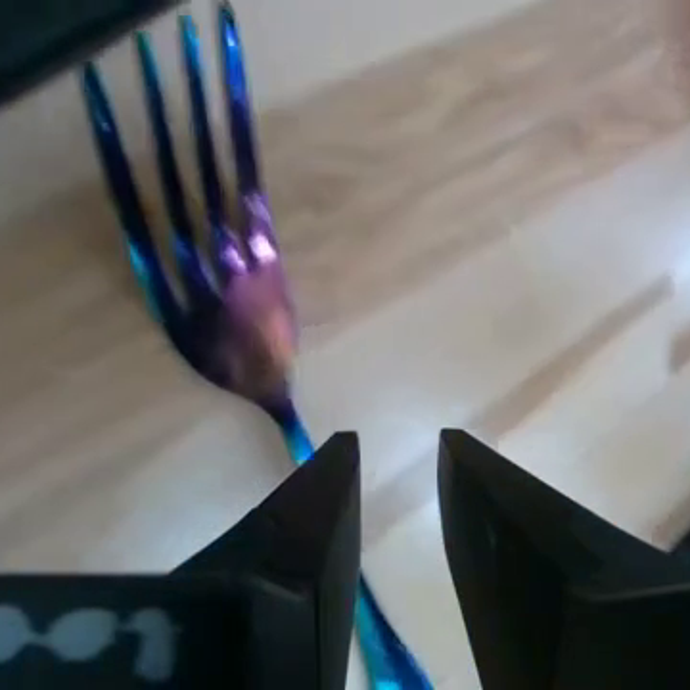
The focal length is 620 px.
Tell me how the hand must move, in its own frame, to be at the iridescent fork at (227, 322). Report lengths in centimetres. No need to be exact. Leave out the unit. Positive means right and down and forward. (-3, -2, 1)
